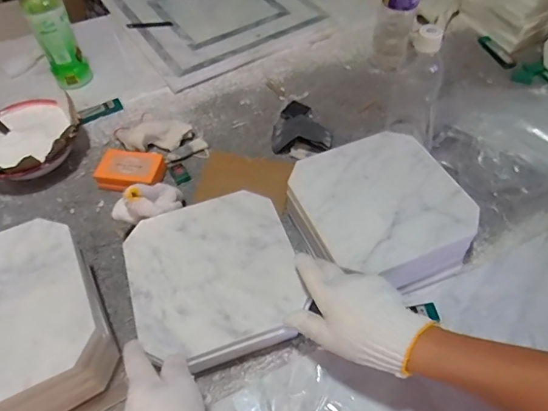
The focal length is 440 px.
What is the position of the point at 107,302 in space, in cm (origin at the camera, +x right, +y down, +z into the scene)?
(-21.6, 12.6, 57.6)

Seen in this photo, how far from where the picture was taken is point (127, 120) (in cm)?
78.6

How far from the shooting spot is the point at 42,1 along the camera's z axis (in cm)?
73.6

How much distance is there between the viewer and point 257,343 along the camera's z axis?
49.9cm

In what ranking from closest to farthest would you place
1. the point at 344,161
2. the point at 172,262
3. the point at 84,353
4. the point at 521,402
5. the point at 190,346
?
the point at 521,402
the point at 84,353
the point at 190,346
the point at 172,262
the point at 344,161

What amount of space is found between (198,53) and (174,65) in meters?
0.066

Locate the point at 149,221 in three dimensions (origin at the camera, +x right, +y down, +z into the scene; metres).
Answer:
(-0.167, 0.021, 0.591)

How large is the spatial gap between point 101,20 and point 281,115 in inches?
20.49

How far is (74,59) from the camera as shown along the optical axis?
0.811m

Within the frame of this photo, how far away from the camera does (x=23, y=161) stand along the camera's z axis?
0.645m

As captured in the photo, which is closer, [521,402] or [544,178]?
[521,402]

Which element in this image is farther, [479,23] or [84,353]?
[479,23]

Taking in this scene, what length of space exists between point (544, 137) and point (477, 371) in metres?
0.501

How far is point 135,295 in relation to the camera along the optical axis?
52.3cm

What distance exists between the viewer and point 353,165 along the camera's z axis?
1.972 ft

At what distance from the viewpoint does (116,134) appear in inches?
29.81

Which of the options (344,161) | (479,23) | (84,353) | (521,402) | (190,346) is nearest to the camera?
(521,402)

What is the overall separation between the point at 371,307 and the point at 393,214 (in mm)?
157

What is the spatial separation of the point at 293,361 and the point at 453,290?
22.4 cm

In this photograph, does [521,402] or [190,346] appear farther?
[190,346]

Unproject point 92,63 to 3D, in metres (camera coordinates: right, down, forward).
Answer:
(-0.370, -0.289, 0.903)

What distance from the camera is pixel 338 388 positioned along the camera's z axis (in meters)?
0.493

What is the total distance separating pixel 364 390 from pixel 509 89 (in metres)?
0.605
